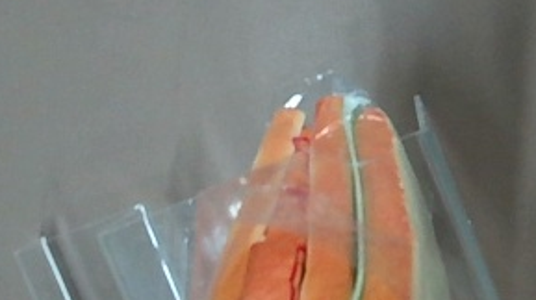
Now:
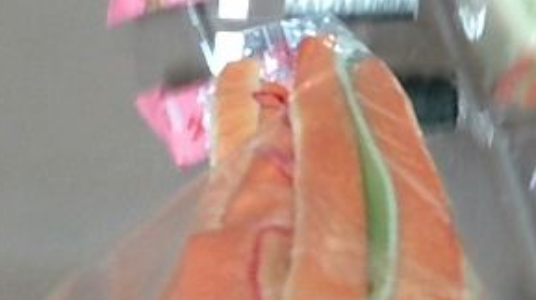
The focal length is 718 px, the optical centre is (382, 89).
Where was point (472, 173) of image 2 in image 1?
out of view
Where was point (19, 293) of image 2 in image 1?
out of view
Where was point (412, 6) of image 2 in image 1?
out of view
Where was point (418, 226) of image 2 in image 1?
moved
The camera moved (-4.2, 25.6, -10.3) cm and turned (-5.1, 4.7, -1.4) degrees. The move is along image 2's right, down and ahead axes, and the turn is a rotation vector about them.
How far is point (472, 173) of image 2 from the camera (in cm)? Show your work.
In image 1: out of view, so can't triangulate
Depth by eye ~ 55.3 cm
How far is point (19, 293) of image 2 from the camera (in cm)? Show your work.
In image 1: out of view, so can't triangulate
Depth by eye ~ 57.3 cm
